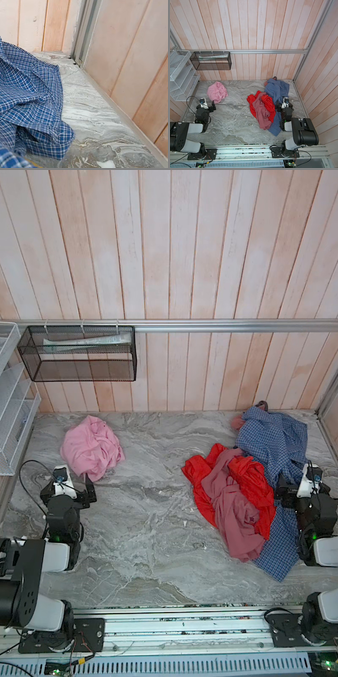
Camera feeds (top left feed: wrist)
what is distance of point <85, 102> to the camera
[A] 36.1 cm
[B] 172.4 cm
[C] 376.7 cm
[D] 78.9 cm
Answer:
[A]
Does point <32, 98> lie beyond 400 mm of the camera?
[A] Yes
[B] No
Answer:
[B]
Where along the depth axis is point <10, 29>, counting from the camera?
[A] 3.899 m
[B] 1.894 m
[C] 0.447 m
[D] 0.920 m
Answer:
[C]
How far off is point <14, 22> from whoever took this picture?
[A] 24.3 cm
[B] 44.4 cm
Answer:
[B]
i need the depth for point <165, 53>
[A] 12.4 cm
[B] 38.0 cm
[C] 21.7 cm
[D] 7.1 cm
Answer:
[B]
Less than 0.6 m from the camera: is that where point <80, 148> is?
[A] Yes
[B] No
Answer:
[A]
